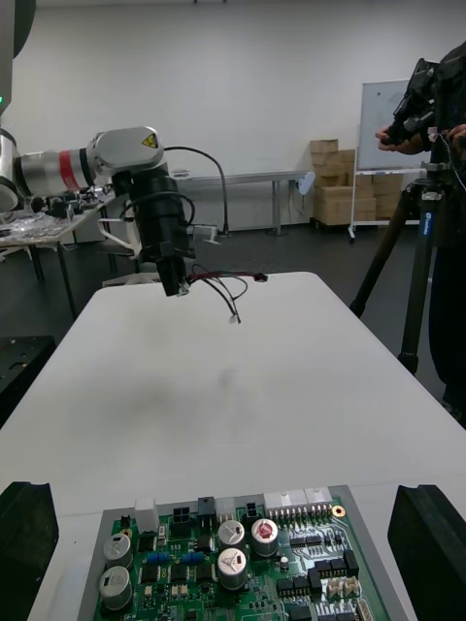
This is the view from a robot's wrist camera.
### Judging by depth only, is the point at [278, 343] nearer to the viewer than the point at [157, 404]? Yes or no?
no

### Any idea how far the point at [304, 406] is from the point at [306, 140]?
Estimated: 4653 mm.

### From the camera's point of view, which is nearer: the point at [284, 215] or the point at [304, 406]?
Closer: the point at [304, 406]

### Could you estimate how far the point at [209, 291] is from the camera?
It's 1164 mm away.

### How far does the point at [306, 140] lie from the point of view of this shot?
About 4618 mm from the camera.

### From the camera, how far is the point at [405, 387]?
It's 658 mm away.

